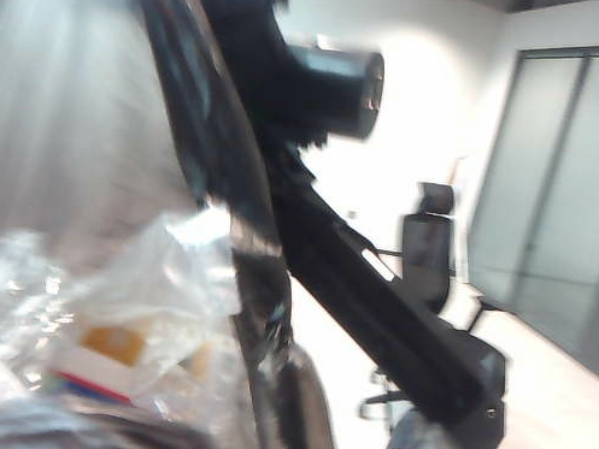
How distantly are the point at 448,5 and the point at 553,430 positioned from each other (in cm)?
393.8

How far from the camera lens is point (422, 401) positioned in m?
0.349

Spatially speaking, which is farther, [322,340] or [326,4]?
[326,4]

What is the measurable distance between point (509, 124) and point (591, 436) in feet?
9.711

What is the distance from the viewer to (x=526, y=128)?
469.1 cm

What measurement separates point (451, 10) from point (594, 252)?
8.863 feet

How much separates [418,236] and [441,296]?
0.326 metres

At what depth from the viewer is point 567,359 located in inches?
150.84

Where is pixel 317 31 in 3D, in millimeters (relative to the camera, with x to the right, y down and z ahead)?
(167, -1761, 5009)

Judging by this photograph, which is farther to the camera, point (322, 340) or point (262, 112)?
point (322, 340)

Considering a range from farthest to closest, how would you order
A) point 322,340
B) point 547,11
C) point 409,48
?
1. point 409,48
2. point 547,11
3. point 322,340

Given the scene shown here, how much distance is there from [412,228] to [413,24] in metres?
3.225

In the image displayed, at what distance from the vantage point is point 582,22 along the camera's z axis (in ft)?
13.611

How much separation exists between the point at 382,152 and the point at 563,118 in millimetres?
1698

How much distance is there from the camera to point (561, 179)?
4196 millimetres

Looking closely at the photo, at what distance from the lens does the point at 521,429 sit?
2735mm

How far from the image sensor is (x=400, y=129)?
5.339 m

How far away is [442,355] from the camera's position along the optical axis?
1.154 feet

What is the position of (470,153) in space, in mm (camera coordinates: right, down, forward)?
(1739, -724, 5473)

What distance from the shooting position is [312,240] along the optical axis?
0.375 m

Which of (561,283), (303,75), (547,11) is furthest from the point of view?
(547,11)

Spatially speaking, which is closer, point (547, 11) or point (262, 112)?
point (262, 112)

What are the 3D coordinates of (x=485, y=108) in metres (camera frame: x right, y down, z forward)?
(1.833, -1.144, 5.320)
